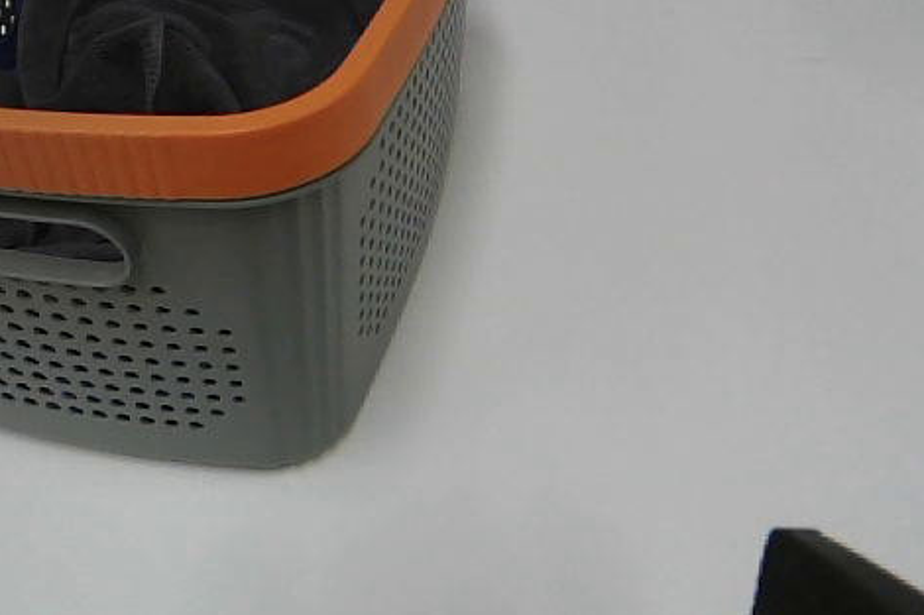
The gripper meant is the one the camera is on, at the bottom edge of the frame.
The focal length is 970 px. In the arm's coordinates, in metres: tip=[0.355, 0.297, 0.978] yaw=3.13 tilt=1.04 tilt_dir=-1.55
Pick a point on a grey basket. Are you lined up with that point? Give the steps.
Grey basket: pixel (229, 346)
Going straight down, the gripper lands: below the picture
Offset right in the picture ~ -0.056 m
Offset up in the picture ~ 0.170 m
Picture right, in the arm's axes = (cos(yaw), sin(yaw)) = (cos(3.13), sin(3.13)) = (-1.000, 0.012)
Picture up, in the arm's axes = (-sin(yaw), cos(yaw)) = (-0.012, -1.000)
Move = offset right * picture right + offset up * picture up = -0.056 * (-1.000, 0.012) + 0.170 * (-0.012, -1.000) = (0.054, -0.171) m
Goal = tip + move = (0.355, 0.297) + (0.054, -0.171) = (0.409, 0.126) m
Distance to move = sqrt(0.054**2 + (-0.171)**2) = 0.179 m
Lined up (within 0.02 m)? 0.179 >= 0.02, so no
